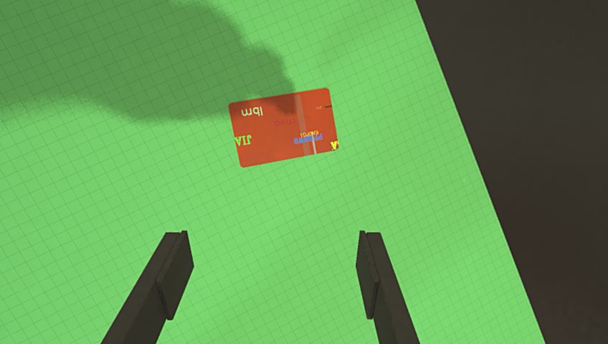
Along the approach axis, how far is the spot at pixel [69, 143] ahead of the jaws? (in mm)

120 mm

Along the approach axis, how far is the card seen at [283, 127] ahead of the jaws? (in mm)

147 mm

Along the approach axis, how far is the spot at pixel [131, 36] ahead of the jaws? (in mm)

160 mm

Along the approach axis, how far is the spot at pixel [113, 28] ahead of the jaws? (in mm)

160 mm

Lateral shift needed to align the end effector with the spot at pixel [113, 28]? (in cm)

Left: 13 cm

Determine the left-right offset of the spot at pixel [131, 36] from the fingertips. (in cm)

Left: 12 cm

